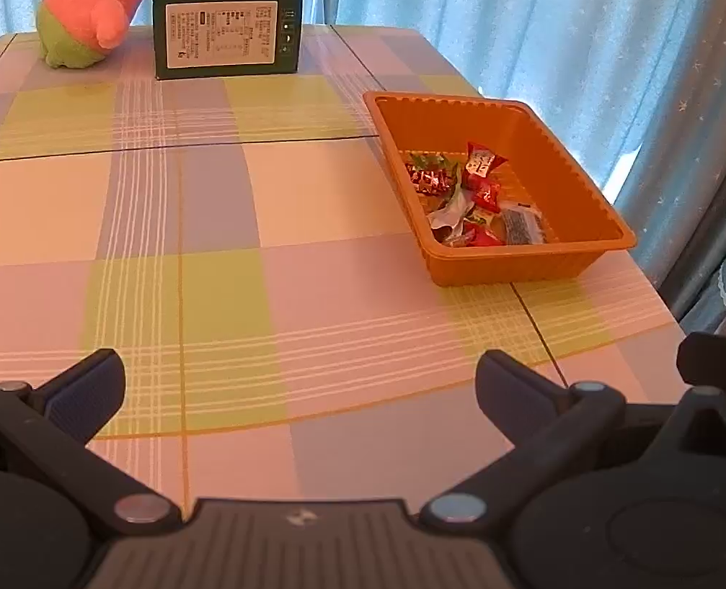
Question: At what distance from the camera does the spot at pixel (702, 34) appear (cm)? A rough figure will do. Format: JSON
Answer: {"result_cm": 97}

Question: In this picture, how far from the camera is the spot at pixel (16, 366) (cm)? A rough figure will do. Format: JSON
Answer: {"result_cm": 34}

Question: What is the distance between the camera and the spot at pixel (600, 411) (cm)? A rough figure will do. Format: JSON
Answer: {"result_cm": 9}

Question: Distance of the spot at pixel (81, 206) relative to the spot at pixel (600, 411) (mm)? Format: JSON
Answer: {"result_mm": 505}

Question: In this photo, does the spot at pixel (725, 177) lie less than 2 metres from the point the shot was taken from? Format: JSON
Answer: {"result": true}

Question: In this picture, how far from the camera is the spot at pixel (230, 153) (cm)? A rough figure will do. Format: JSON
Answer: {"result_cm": 57}

